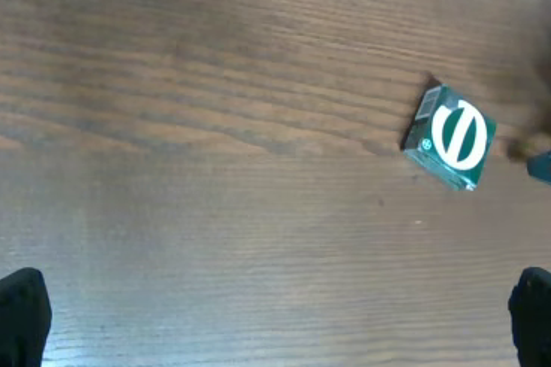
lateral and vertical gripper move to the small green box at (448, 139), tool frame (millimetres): right 134, then down 102
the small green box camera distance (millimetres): 374
